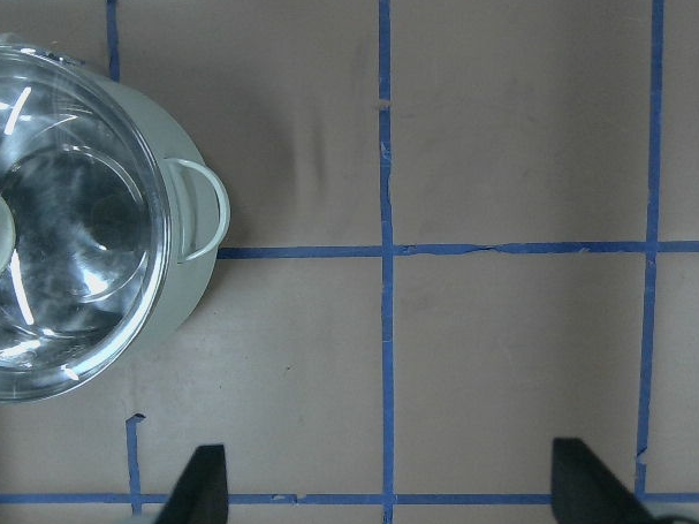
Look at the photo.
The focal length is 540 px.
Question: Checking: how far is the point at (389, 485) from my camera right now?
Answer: 507 millimetres

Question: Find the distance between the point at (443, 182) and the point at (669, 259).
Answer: 212 millimetres

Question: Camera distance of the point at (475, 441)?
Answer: 500 millimetres

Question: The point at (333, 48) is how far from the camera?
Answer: 467 millimetres

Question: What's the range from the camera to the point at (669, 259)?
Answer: 477 millimetres

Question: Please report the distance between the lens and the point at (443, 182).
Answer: 476 millimetres

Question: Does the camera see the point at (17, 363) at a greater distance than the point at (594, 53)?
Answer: Nope

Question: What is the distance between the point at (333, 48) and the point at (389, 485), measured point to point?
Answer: 402 millimetres

